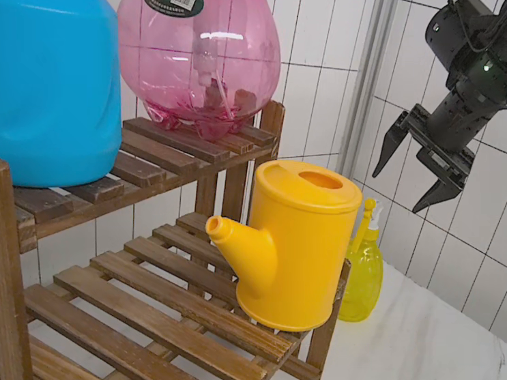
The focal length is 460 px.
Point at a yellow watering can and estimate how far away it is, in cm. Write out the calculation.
Location: (285, 254)
Edge pixels: (255, 319), (298, 161)
Span in the image = √((298 − 255)² + (319 − 161)²) = 164 px
Physical span ≈ 13.6 cm
Depth = focal length × physical span / span in the image = 460 × 13.6 / 164 = 38.1 cm
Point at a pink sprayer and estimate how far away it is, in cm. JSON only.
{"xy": [198, 35], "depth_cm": 34.6}
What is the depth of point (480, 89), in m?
0.485
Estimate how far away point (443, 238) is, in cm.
85.3
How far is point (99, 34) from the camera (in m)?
0.255
